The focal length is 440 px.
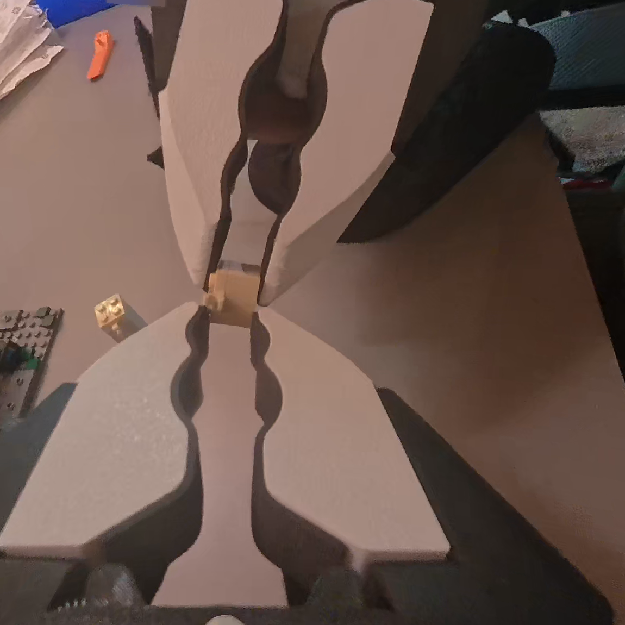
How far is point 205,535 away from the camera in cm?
18.8

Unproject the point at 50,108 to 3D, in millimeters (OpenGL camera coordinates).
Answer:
(-277, 212, -429)

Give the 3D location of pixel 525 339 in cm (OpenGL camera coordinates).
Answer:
(9.2, -1.4, -21.9)

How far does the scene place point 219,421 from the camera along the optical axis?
0.218 metres

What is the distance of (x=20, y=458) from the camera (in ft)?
0.215

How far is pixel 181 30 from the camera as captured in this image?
0.400 feet

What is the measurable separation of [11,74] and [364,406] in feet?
1.950

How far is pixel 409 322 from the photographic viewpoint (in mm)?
233

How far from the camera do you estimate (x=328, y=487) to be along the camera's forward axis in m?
0.072

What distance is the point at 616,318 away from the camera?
22.5cm

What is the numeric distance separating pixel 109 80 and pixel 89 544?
19.53 inches

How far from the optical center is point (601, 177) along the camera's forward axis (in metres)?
0.375

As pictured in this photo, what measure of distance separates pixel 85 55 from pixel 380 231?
1.435ft

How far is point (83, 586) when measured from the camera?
0.054 m

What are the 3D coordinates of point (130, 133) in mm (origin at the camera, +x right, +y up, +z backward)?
(-164, 156, -373)
